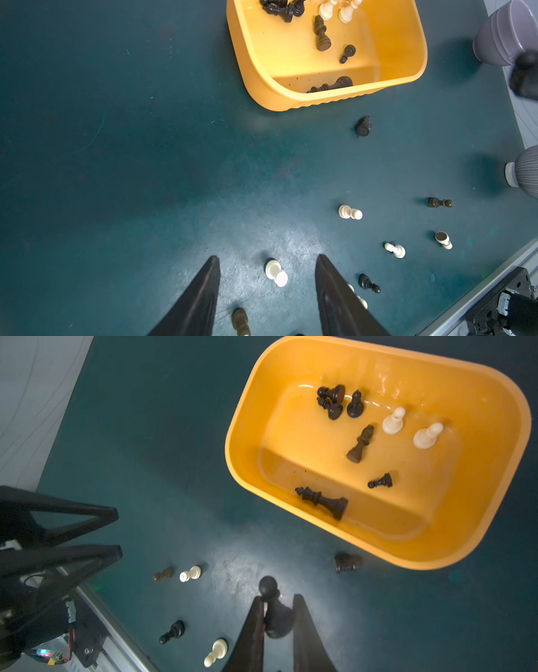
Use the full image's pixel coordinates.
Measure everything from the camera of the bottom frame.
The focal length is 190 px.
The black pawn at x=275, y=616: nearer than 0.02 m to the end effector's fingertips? Yes.
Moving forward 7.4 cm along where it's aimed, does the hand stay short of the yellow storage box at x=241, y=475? Yes.
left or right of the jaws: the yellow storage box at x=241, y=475 Left.
